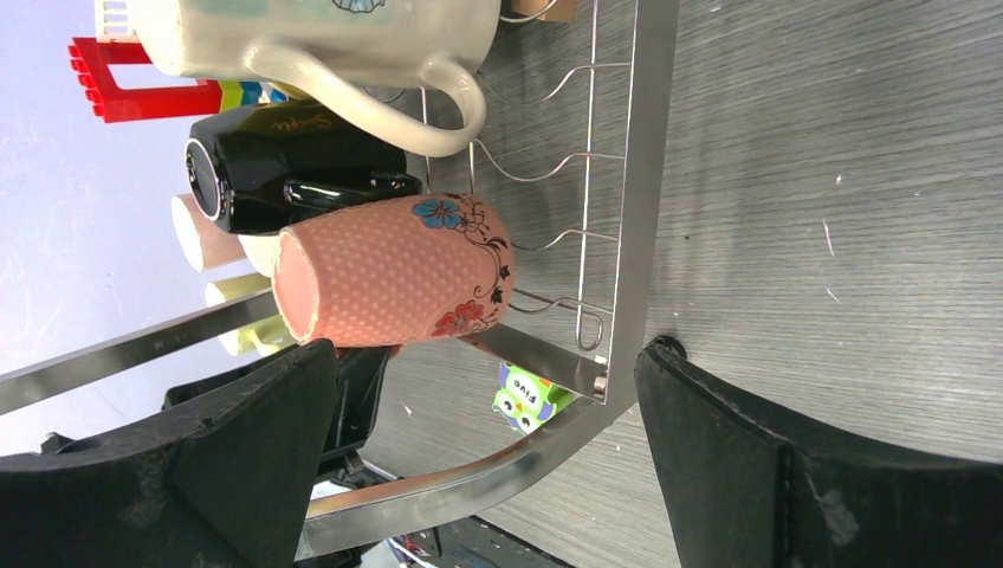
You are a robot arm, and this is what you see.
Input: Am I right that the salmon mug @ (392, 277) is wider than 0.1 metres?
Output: no
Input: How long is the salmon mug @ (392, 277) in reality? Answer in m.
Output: approx. 0.120 metres
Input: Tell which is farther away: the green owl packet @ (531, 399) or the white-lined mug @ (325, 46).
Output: the green owl packet
